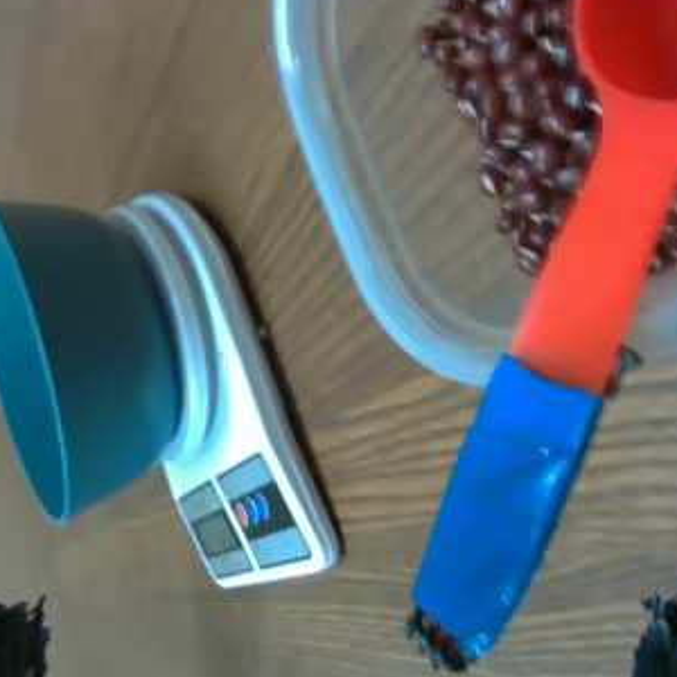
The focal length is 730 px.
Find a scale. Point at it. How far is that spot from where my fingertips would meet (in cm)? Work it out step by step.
Where the fingertips would meet: at (341, 644), depth ≈ 9.5 cm
Scale: at (238, 470), depth ≈ 37.2 cm
Forward = object depth - fingertip depth = 37.2 - 9.5 = 27.7 cm
Right of the fingertips ≈ -5.3 cm
Down from the fingertips ≈ 1.3 cm
Total distance = √(forward² + right² + down²) = √(27.7² + (-5.3)² + 1.3²) = 28.2 cm
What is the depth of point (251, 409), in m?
0.342
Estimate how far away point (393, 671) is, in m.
0.331
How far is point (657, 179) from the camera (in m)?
0.107
